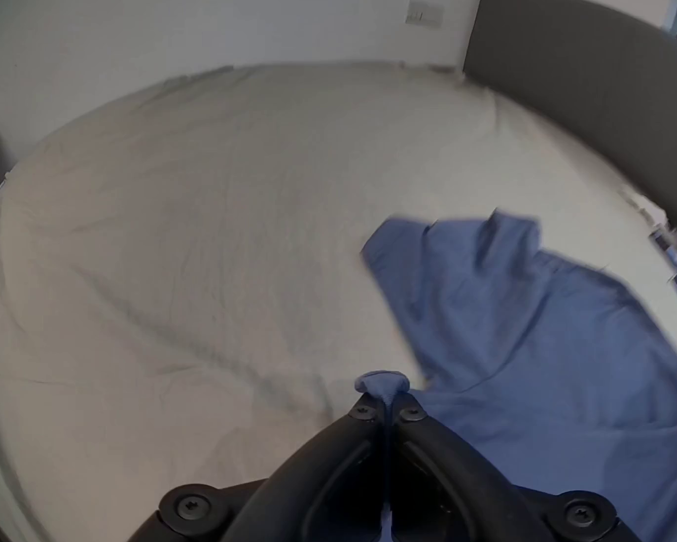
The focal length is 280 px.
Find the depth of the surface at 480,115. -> 0.593 metres.
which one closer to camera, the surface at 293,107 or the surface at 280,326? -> The surface at 280,326.
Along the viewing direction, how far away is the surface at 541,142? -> 0.533 metres.
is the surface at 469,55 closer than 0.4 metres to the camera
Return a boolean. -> False
